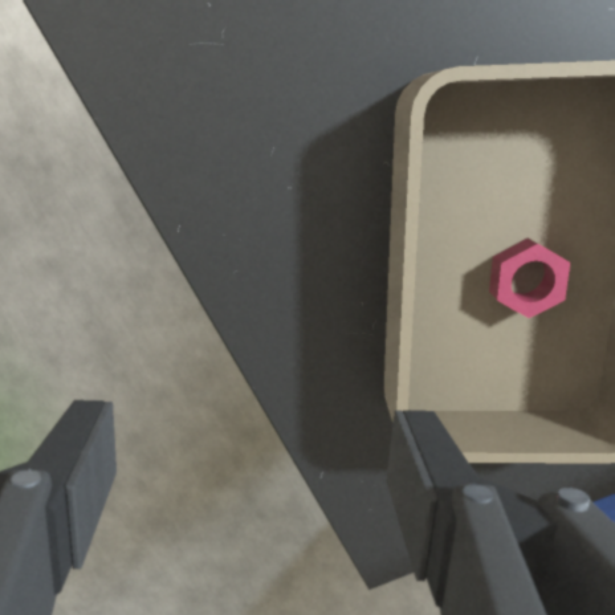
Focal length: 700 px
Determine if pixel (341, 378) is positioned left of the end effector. no
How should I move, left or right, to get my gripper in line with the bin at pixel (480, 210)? right
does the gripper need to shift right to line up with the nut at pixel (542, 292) yes
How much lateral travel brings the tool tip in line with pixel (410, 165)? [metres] right: 0.076 m
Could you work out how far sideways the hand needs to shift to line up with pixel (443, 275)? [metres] right: 0.113 m
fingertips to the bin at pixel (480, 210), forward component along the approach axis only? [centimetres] 29.3 cm
